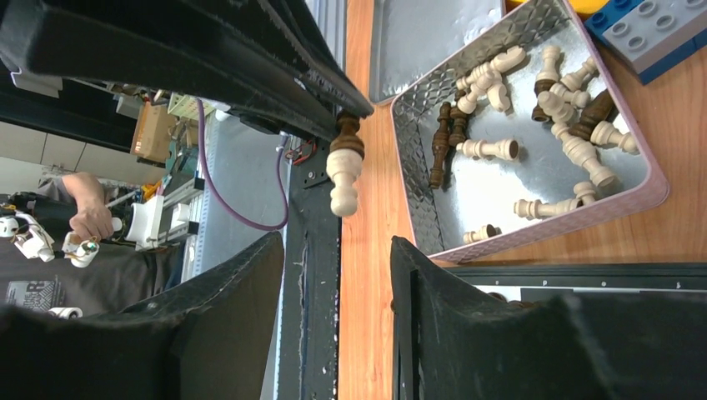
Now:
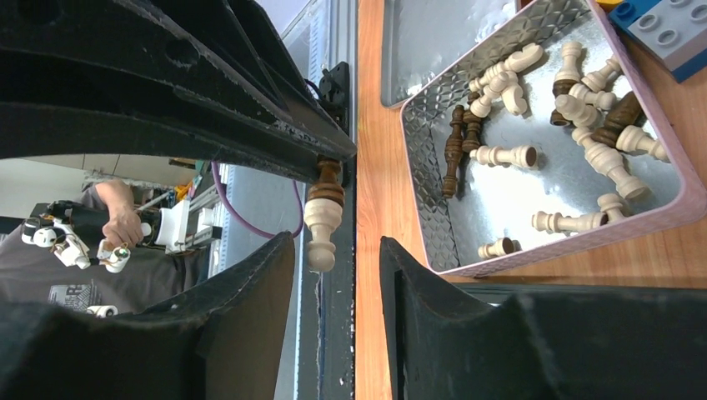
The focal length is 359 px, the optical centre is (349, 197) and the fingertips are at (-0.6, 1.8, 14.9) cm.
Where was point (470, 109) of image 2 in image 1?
[457, 105]
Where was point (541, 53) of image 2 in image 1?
[524, 56]
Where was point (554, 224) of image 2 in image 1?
[535, 210]
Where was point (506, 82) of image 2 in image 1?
[492, 80]
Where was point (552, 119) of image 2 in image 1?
[533, 115]
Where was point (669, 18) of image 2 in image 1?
[637, 26]
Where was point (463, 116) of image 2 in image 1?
[450, 112]
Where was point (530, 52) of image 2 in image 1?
[514, 53]
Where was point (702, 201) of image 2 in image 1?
[663, 187]
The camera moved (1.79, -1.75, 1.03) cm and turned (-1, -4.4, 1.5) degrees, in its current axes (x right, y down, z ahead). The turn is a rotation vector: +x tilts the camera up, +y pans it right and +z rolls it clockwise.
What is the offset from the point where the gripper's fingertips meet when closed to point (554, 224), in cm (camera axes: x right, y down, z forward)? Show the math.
In image 1: (535, 210)
Lens distortion: small
Without the rotation = (535, 210) rotated by (1, 4.4, -1.5) degrees = (572, 199)
Parallax in y = 199 - 224 = -25 px
Pixels from centre = 199 - 197 = 2 px
Depth = (focal length * move down - pixels from centre * move ahead) / parallax = (359 * (-1.75) - 2 * 1.03) / (-25) = (-628.25 - 2.06) / (-25) = -630.31 / (-25) = 25.2 cm
Right of the camera = (x - centre x) * depth / focal length = (554 - 349) * 25.2 / 359 = 14.4 cm
Down from the camera = (y - centre y) * depth / focal length = (224 - 197) * 25.2 / 359 = 1.9 cm
From the fingertips = (right, down, depth) - fingertips = (14.4, 1.9, 25.2) - (-0.6, 1.8, 14.9) = (15.0, 0.1, 10.3) cm
Is that point where the fingertips would close? no
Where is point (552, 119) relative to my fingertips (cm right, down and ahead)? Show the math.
In image 1: (533, 115)
Lens distortion: small
Without the rotation = (533, 115) rotated by (1, 4.4, -1.5) degrees = (568, 99)
Parallax in y = 99 - 119 = -20 px
Pixels from centre = 99 - 197 = -98 px
Depth = (focal length * move down - pixels from centre * move ahead) / parallax = (359 * (-1.75) - (-98) * 1.03) / (-20) = (-628.25 - (-100.94)) / (-20) = -527.31 / (-20) = 26.4 cm
Right of the camera = (x - centre x) * depth / focal length = (552 - 349) * 26.4 / 359 = 14.9 cm
Down from the camera = (y - centre y) * depth / focal length = (119 - 197) * 26.4 / 359 = -5.7 cm
From the fingertips = (right, down, depth) - fingertips = (14.9, -5.7, 26.4) - (-0.6, 1.8, 14.9) = (15.5, -7.5, 11.5) cm
Is that point where the fingertips would close? no
